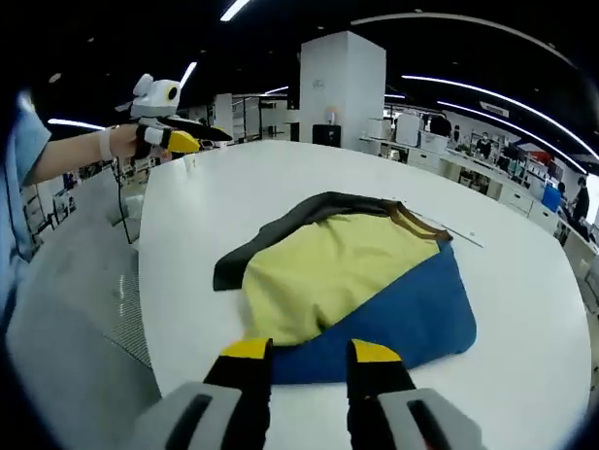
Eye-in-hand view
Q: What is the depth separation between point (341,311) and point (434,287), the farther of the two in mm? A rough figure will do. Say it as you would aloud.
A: Thirty-seven millimetres
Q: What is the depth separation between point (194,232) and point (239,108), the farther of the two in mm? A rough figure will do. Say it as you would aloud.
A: Five thousand two hundred nine millimetres
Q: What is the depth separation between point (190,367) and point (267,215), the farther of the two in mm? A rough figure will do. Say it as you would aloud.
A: Two hundred eighty-two millimetres
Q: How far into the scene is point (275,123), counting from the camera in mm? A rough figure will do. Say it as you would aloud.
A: Six thousand thirty-eight millimetres
